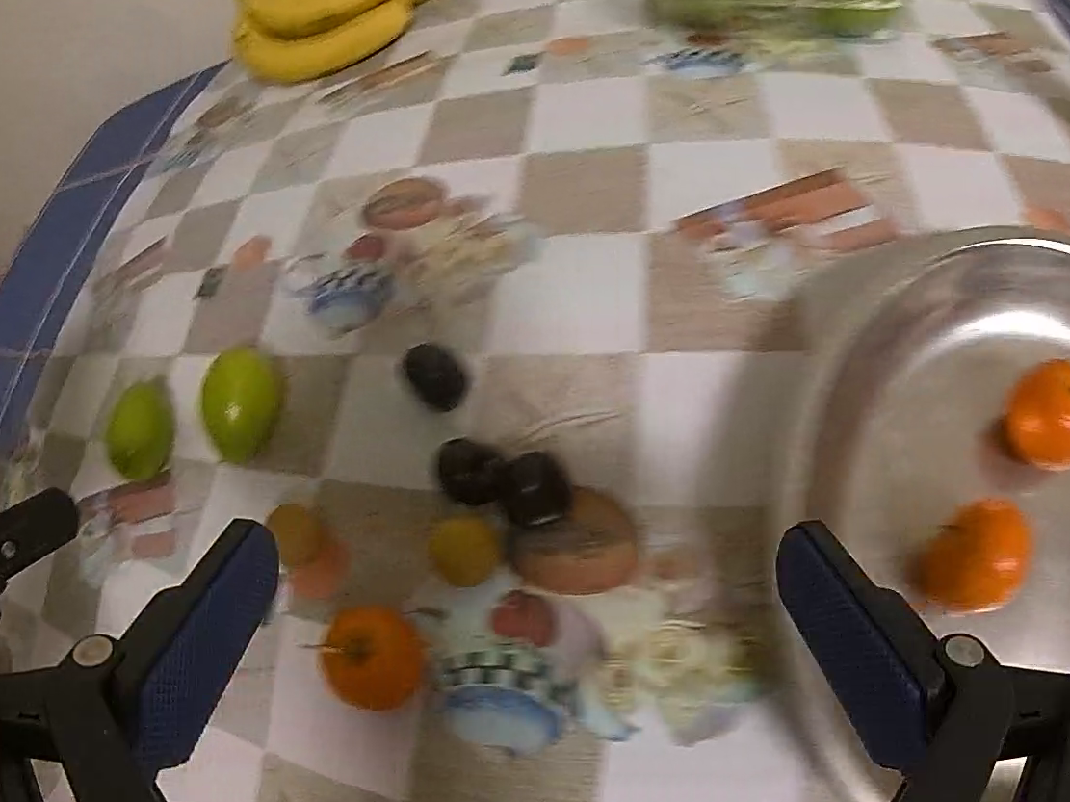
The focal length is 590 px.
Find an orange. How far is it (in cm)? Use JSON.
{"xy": [972, 565], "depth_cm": 12.9}
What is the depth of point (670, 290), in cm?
24.2
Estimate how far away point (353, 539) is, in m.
0.225
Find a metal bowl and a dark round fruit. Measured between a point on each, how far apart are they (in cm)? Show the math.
Metal bowl: pixel (875, 456), depth ≈ 18.2 cm
Dark round fruit: pixel (431, 369), depth ≈ 22.8 cm
Gap across the image ≈ 16.4 cm
Depth gap = 22.8 - 18.2 = 4.6 cm
Straight-line distance = sqrt(gap across the image^2 + depth gap^2) = sqrt(16.4^2 + 4.6^2) = 17.0 cm
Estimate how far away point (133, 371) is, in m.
0.320
